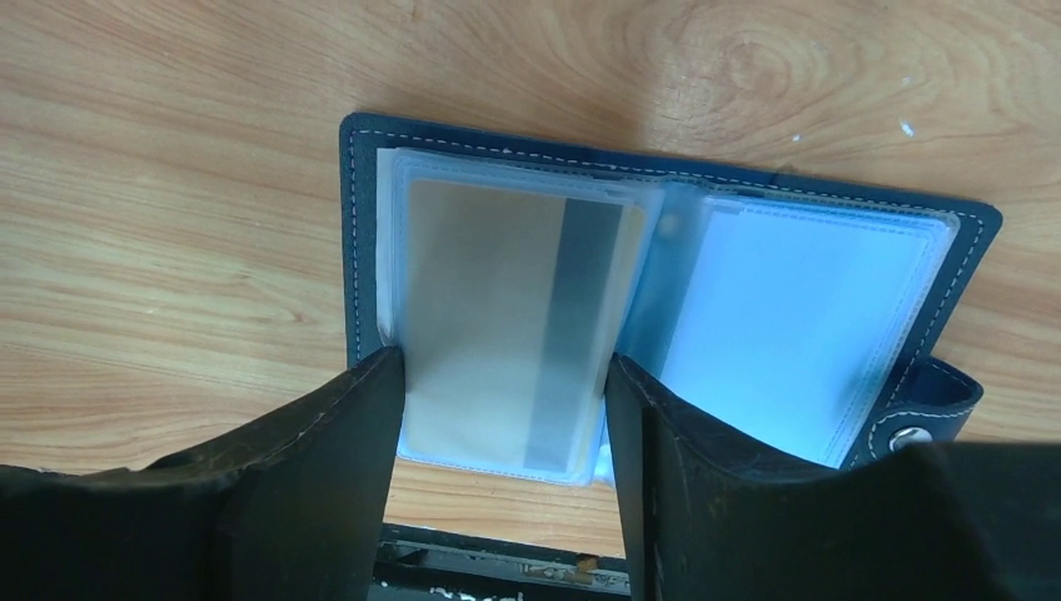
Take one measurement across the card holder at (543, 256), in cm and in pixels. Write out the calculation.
Actual size ≈ 16.7 cm
Edge pixels: (347, 281), (952, 368)
Apparent size = sqrt((952 - 347)^2 + (368 - 281)^2) = 611 px
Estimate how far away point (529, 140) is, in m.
0.126
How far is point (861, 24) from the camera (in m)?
0.113
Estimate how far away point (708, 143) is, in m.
0.125
